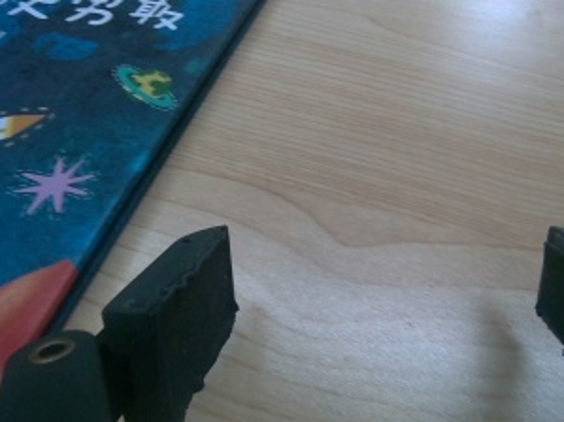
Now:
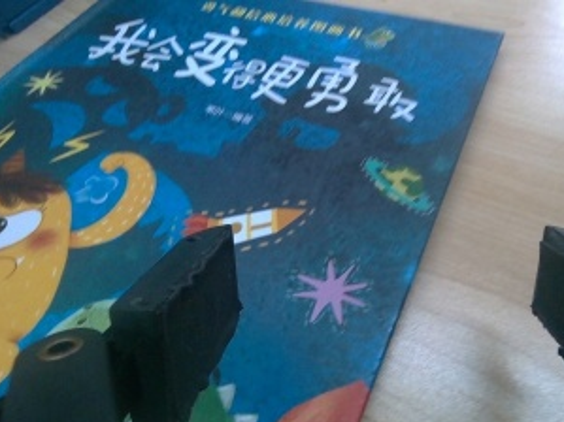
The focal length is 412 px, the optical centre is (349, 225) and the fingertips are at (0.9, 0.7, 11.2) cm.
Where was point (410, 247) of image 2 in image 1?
[144, 139]
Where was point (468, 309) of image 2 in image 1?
[208, 196]
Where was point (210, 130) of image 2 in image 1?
out of view
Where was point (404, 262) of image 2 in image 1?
[136, 153]
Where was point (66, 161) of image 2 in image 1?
out of view
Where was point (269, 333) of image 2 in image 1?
out of view
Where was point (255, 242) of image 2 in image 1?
out of view
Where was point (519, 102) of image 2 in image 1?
[296, 15]
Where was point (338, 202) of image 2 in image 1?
[80, 106]
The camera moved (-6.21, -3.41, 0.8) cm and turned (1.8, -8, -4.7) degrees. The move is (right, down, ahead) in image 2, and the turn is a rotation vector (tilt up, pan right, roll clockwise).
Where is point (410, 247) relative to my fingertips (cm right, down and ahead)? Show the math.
Same point in image 1: (144, 139)
Lens distortion: small
Corrected for the turn = (144, 139) rotated by (-1.8, 8, 4.7) degrees = (219, 144)
Parallax in x = 219 - 410 = -191 px
Pixels from centre = 219 - 349 = -130 px
Depth = (focal length * move right - pixels from centre * move ahead) / parallax = (412 * (-6.21) - (-130) * 0.8) / (-191) = (-2558.52 - (-104)) / (-191) = -2454.52 / (-191) = 12.9 cm
Right of the camera = (x - centre x) * depth / focal length = (410 - 349) * 12.9 / 412 = 1.9 cm
Down from the camera = (y - centre y) * depth / focal length = (247 - 225) * 12.9 / 412 = 0.7 cm
From the fingertips = (right, down, depth) - fingertips = (1.9, 0.7, 12.9) - (0.9, 0.7, 11.2) = (1.0, 0.0, 1.7) cm
If I closed now, would that point be between the fingertips? no
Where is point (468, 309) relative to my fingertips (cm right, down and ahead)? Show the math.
Same point in image 1: (208, 196)
Lens distortion: small
Corrected for the turn = (208, 196) rotated by (-1.8, 8, 4.7) degrees = (272, 201)
Parallax in x = 272 - 468 = -196 px
Pixels from centre = 272 - 349 = -77 px
Depth = (focal length * move right - pixels from centre * move ahead) / parallax = (412 * (-6.21) - (-77) * 0.8) / (-196) = (-2558.52 - (-61.6)) / (-196) = -2496.92 / (-196) = 12.7 cm
Right of the camera = (x - centre x) * depth / focal length = (468 - 349) * 12.7 / 412 = 3.7 cm
Down from the camera = (y - centre y) * depth / focal length = (309 - 225) * 12.7 / 412 = 2.6 cm
From the fingertips = (right, down, depth) - fingertips = (3.7, 2.6, 12.7) - (0.9, 0.7, 11.2) = (2.8, 1.9, 1.5) cm
If I closed now, would that point be between the fingertips? no
